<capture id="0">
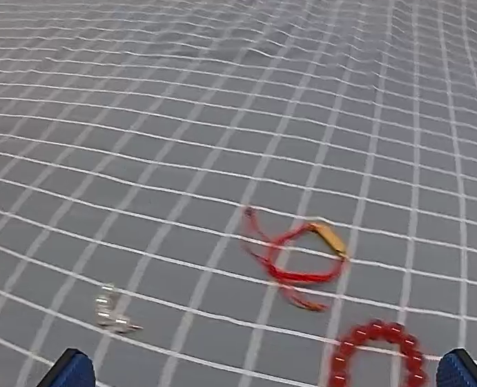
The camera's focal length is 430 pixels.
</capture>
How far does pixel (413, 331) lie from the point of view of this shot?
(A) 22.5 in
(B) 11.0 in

(B) 11.0 in

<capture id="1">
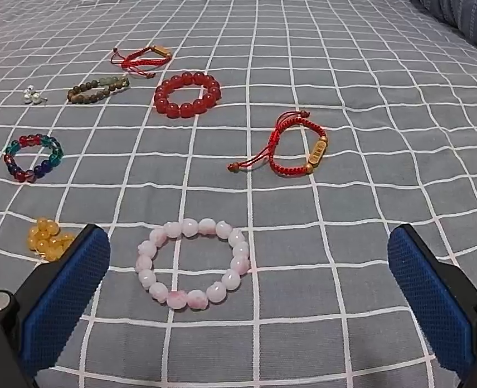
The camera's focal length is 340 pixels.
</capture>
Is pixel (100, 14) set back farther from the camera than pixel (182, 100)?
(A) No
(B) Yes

(B) Yes

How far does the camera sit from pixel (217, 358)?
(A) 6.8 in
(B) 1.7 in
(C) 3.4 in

(A) 6.8 in

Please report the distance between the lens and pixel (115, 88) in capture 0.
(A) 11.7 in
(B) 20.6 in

(B) 20.6 in

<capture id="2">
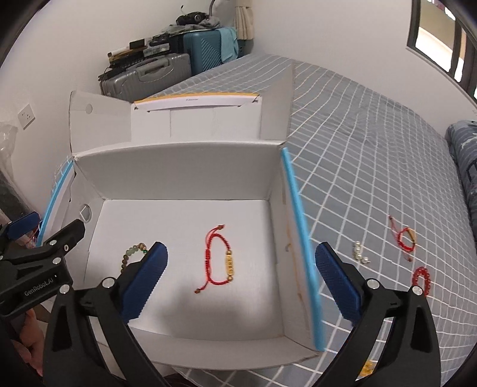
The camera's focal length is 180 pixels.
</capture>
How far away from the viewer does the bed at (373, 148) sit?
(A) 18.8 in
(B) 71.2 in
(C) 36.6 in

(A) 18.8 in

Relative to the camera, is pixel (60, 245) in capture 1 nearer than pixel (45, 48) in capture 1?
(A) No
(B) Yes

(B) Yes

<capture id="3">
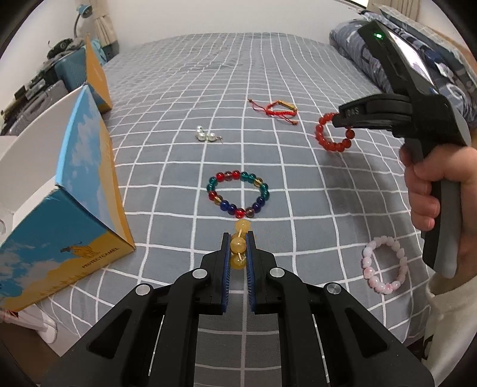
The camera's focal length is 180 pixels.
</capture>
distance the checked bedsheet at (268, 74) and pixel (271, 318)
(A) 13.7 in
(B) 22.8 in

(B) 22.8 in

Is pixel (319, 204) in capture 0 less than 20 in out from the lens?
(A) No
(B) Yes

(B) Yes

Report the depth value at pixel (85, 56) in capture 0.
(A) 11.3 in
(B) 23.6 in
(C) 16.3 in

(B) 23.6 in

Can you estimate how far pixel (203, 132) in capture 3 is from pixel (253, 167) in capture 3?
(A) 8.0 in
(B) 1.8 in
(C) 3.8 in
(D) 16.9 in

(C) 3.8 in

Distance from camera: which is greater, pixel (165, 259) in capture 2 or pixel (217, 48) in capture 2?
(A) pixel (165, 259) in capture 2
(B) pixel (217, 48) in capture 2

(B) pixel (217, 48) in capture 2

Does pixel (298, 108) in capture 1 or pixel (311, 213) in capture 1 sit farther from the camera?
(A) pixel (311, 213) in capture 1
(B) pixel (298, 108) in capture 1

(B) pixel (298, 108) in capture 1

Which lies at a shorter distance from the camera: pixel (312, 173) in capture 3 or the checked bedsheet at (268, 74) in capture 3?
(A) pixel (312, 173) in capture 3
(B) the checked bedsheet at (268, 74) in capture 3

(A) pixel (312, 173) in capture 3

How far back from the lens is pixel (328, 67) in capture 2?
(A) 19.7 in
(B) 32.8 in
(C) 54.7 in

(B) 32.8 in

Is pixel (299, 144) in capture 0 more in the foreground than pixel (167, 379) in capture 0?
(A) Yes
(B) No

(B) No

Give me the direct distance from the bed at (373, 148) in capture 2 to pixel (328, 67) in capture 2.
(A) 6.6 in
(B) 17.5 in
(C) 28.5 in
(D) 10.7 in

(C) 28.5 in

